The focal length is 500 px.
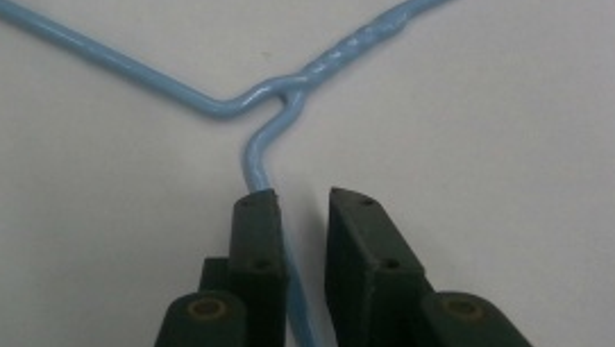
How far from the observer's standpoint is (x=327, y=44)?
132mm

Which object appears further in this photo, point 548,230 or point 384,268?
point 548,230

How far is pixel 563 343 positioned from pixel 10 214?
13.5cm

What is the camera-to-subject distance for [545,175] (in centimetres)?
12.9

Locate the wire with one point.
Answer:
(255, 157)

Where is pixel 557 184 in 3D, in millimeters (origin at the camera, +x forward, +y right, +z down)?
(128, 61, 3)

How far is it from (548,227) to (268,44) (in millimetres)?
83

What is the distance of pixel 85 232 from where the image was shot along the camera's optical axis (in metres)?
0.113

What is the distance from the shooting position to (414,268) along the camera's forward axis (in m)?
0.074

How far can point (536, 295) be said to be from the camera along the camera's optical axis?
0.121m

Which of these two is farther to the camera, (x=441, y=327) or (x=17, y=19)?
(x=17, y=19)

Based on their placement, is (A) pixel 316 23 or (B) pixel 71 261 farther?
(A) pixel 316 23

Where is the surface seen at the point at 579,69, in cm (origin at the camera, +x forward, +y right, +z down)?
(13.7, 7.0, -2.7)

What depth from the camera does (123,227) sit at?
0.374 feet

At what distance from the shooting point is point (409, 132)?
128 mm

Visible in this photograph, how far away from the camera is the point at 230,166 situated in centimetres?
12.1

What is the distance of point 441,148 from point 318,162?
0.031 m

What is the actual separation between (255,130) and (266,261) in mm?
55
